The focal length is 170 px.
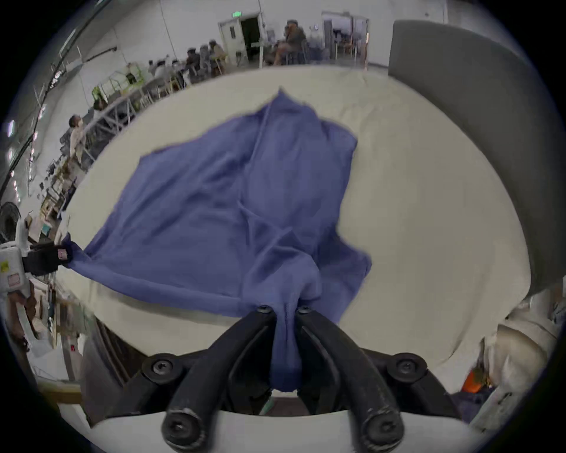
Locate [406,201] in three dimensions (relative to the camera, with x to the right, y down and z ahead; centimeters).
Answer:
(18.1, -3.7, 20.1)

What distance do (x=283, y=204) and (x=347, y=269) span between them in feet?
0.330

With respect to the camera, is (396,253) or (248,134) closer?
(396,253)

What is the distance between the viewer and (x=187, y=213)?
175 millimetres

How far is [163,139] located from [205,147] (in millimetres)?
338

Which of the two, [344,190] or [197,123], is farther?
[197,123]

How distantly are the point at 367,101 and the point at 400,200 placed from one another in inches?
16.16

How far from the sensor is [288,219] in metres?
0.163

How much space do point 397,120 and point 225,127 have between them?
1.416 feet

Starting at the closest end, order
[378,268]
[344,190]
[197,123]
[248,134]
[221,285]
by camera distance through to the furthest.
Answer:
[221,285]
[378,268]
[344,190]
[248,134]
[197,123]

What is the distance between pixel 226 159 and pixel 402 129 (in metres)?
0.410

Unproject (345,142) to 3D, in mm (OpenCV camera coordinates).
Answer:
(106, -143, 250)

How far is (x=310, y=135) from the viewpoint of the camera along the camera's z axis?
0.257 meters

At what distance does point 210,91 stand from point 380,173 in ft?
2.799

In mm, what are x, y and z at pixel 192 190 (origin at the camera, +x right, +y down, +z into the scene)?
(-112, -45, 185)

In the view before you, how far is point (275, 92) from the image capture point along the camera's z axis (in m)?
0.446

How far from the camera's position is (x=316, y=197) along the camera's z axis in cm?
20.0

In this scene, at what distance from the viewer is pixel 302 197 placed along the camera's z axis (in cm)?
17.0

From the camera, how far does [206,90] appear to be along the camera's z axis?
0.622m

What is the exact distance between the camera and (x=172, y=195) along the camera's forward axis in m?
0.184

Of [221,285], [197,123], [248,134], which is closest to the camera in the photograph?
[221,285]

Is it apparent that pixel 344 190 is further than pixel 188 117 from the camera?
No

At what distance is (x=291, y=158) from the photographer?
18.1cm
